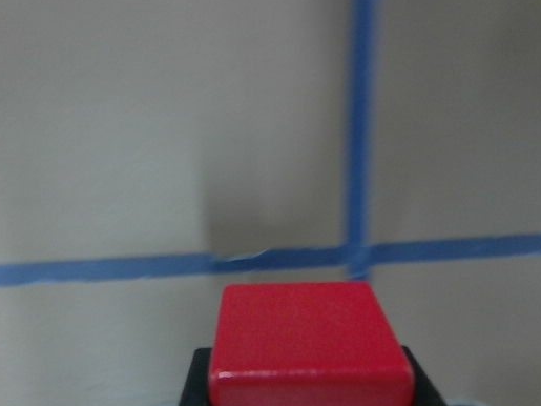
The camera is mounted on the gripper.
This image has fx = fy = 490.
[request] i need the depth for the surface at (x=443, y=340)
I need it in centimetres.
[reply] 23 cm
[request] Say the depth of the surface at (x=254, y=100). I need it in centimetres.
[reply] 21 cm
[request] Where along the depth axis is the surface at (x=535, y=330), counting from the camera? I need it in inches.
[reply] 9 in
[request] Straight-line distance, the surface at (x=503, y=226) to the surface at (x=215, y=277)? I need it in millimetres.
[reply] 132 mm
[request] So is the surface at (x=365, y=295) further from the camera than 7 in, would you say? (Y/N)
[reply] N
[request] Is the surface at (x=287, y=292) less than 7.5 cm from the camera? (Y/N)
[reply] N
